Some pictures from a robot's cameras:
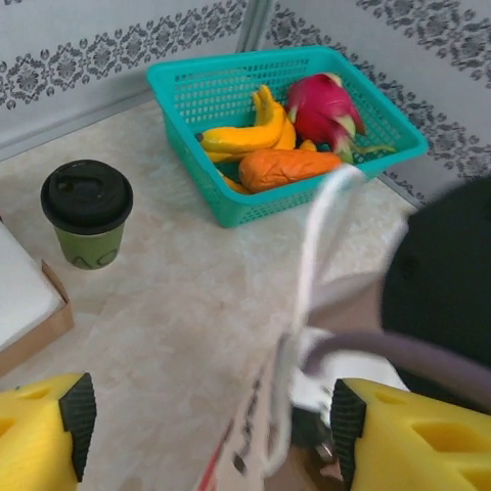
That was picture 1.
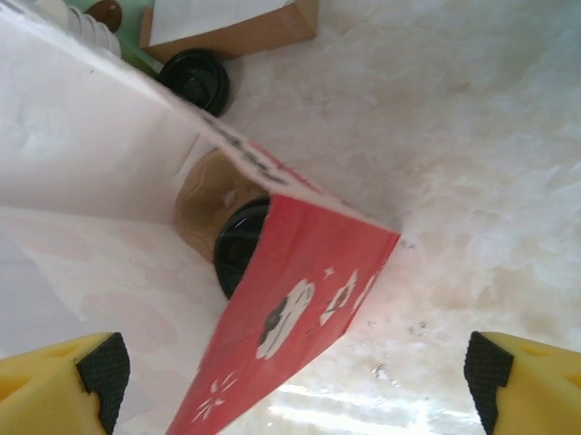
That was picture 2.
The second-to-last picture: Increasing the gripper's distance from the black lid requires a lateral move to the right.
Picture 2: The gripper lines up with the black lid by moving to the left.
